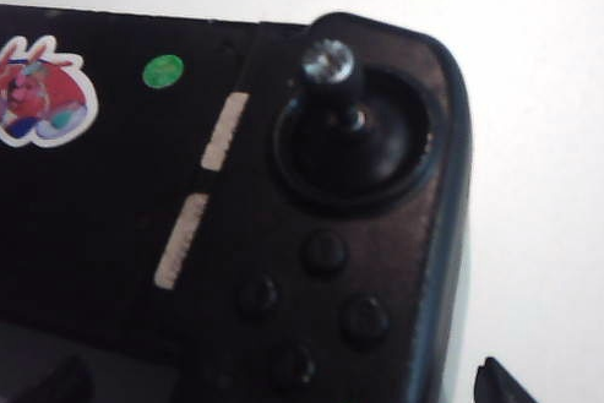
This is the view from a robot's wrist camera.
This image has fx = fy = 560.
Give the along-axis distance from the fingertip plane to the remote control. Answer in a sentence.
Counting only the direction the gripper points, the remote control is ahead of the jaw tips by 10 millimeters.
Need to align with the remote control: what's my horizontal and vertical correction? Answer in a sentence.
Depth aside, aligning with the remote control needs a move of 9 millimeters left and 30 millimeters up.
